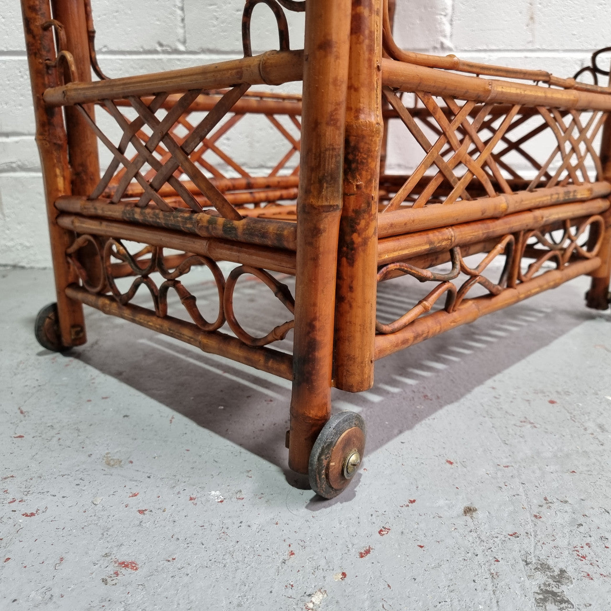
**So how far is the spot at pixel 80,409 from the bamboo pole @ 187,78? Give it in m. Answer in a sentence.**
The segment joining the spot at pixel 80,409 and the bamboo pole @ 187,78 has a length of 0.359 meters.

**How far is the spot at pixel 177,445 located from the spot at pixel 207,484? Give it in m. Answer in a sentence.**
The distance of the spot at pixel 177,445 from the spot at pixel 207,484 is about 0.077 meters.

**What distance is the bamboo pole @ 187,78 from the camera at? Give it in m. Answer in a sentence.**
The bamboo pole @ 187,78 appears at a camera distance of 0.820 meters.

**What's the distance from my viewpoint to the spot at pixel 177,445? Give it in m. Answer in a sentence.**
The depth of the spot at pixel 177,445 is 0.862 meters.

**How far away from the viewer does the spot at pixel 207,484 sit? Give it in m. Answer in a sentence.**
Relative to the camera, the spot at pixel 207,484 sits at a depth of 0.799 meters.

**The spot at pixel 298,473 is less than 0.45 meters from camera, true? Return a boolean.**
false

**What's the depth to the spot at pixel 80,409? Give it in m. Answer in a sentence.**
From the lens, the spot at pixel 80,409 is about 0.930 meters away.

